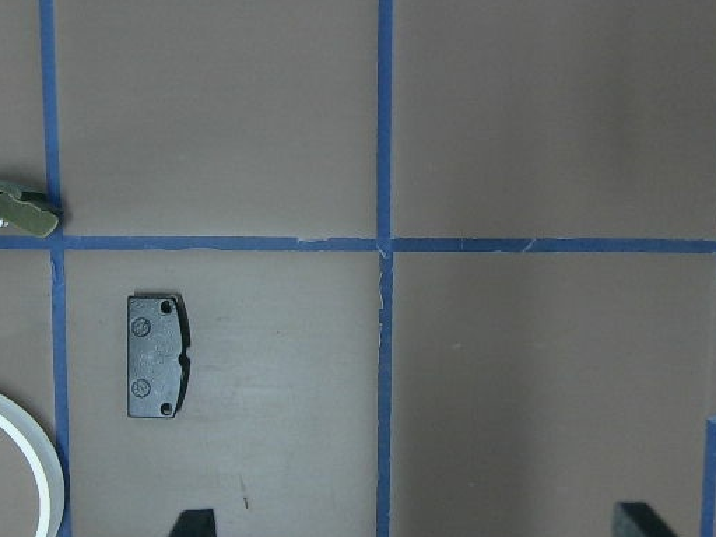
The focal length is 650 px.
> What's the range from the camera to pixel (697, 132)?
Approximately 459 mm.
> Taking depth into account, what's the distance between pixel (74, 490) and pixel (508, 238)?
Around 374 mm, point to point.
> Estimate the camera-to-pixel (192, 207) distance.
Pixel (192, 207) sits about 470 mm away.
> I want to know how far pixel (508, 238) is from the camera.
About 466 mm.
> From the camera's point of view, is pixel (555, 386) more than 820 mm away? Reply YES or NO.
NO
